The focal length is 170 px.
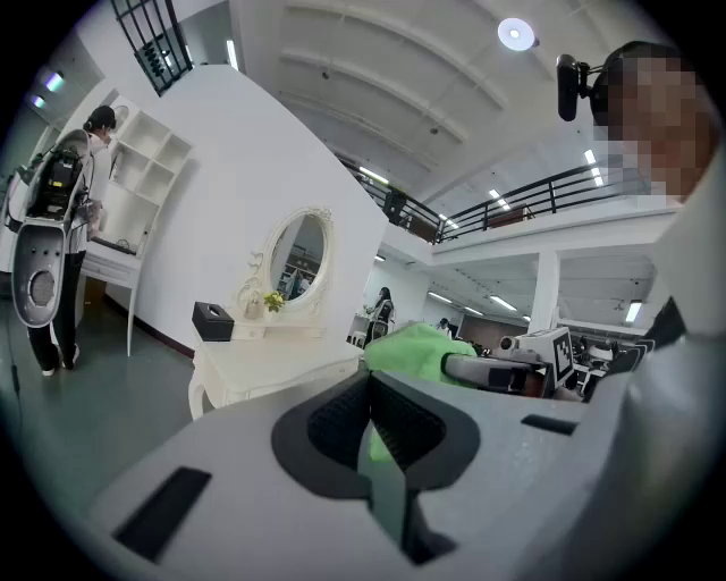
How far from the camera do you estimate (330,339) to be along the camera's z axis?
4.160 feet

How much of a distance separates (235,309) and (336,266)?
793 millimetres

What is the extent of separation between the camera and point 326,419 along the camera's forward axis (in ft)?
0.209

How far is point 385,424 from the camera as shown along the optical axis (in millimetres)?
86

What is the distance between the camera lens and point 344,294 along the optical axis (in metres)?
1.507

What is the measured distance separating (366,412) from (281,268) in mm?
1026

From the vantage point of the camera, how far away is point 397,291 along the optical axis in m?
4.674

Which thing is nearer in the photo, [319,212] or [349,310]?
[319,212]

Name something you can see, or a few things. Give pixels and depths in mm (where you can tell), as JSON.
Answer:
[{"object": "tabletop", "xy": [271, 356], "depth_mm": 661}, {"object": "cloth", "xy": [412, 348]}]

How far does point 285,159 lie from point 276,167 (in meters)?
0.077

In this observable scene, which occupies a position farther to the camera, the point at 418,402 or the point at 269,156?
the point at 269,156

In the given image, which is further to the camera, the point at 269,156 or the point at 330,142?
the point at 330,142

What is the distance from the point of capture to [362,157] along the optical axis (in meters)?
4.779

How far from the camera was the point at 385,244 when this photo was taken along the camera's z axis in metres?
3.462

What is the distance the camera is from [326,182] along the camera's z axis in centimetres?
102.2

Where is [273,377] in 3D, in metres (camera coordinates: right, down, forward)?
(-0.324, 0.321, 0.528)

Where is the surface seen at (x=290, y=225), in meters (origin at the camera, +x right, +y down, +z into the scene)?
(-0.430, -0.363, 0.920)

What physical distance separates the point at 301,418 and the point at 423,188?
246.42 inches
